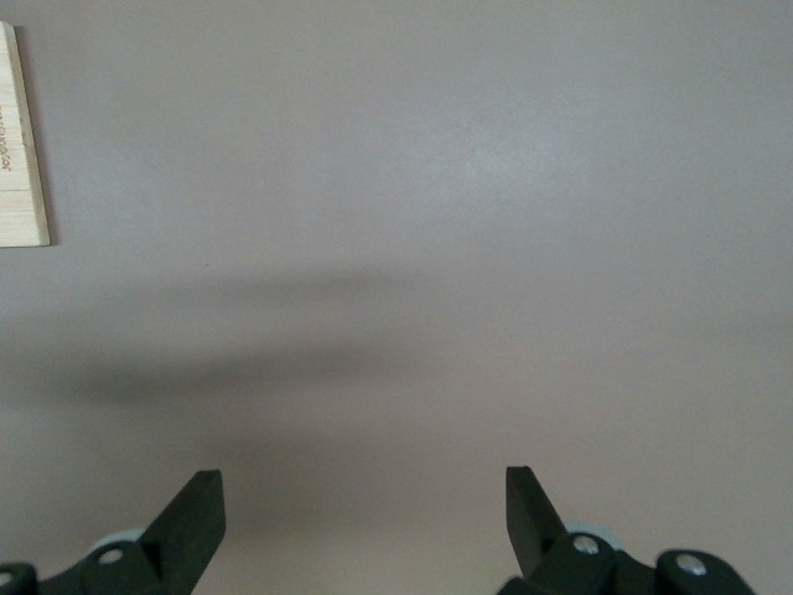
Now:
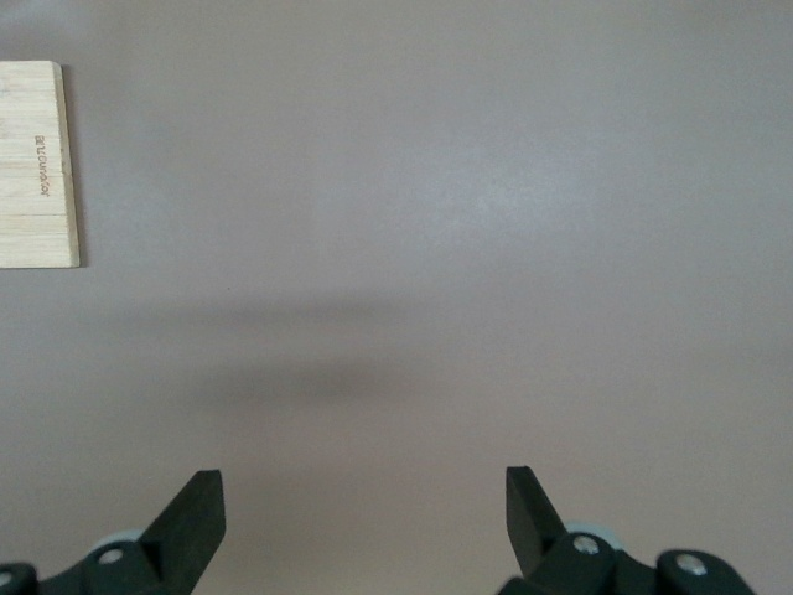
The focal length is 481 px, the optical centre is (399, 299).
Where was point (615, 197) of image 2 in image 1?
[610, 160]
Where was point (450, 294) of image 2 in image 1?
[438, 265]
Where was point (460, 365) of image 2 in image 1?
[450, 339]
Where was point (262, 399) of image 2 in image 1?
[246, 379]
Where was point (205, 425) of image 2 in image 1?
[189, 406]
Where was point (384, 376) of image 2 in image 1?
[372, 352]
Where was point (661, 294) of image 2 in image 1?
[658, 261]
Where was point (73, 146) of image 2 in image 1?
[34, 116]
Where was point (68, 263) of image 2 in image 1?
[37, 241]
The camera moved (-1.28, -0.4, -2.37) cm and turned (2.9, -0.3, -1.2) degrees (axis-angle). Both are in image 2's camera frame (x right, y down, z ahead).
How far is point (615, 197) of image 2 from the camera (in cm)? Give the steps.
Match in image 1: (610, 160)
Lens distortion: small
Corrected for the turn = (610, 160) rotated by (-2.9, 0.3, 1.2) degrees = (613, 190)
Disparity in y = 190 - 197 = -7 px, too small to triangulate
Depth by eye ≈ 57.0 cm
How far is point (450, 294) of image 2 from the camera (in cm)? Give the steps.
Match in image 1: (438, 265)
Lens distortion: small
Corrected for the turn = (438, 265) rotated by (-2.9, 0.3, 1.2) degrees = (441, 290)
Disparity in x = 441 - 450 = -9 px, too small to triangulate
Depth by eye ≈ 58.8 cm
